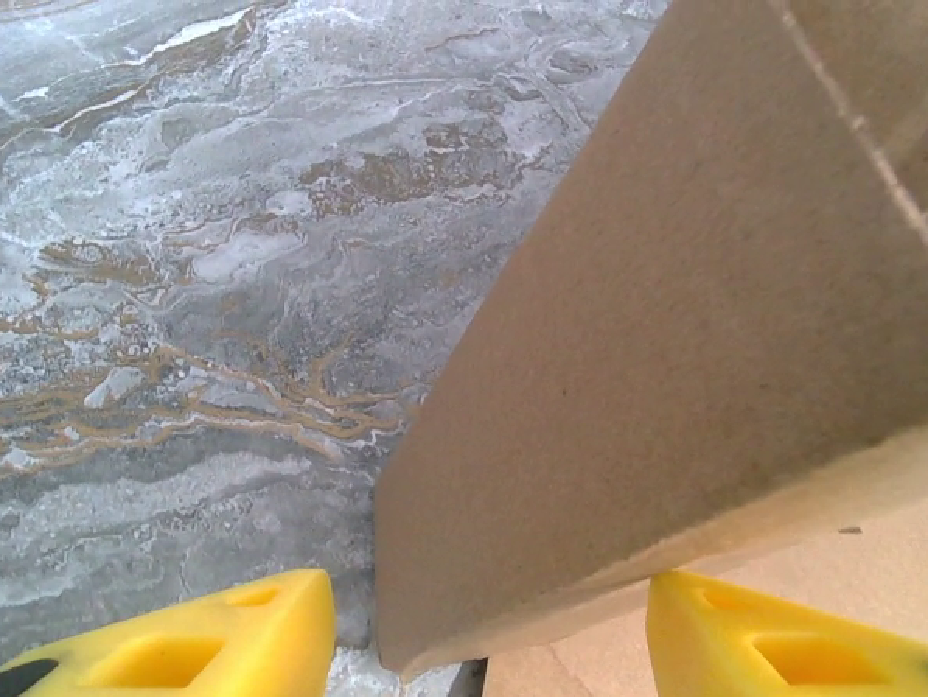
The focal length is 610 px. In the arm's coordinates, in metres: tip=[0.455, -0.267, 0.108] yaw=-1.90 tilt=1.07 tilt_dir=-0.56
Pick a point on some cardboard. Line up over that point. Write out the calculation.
Cardboard: pixel (714, 361)
Where the gripper would land: (360, 672)
Error right in the image ≈ 0.003 m
Error up in the image ≈ 0.014 m
Image right, in the arm's axes = (cos(yaw), sin(yaw)) = (cos(-1.90), sin(-1.90)) = (-0.323, -0.946)
Image up, in the arm's axes = (-sin(yaw), cos(yaw)) = (0.946, -0.323)
Move = error right · image right + error up · image up = 0.003 · (-0.323, -0.946) + 0.014 · (0.946, -0.323) = (0.012, -0.007) m
Goal = tip + move = (0.455, -0.267) + (0.012, -0.007) = (0.467, -0.274) m
Length of the move = √(0.012² + (-0.007)²) = 0.014 m
Lined up before the move (within 0.02 m)? 0.014 < 0.02, so yes
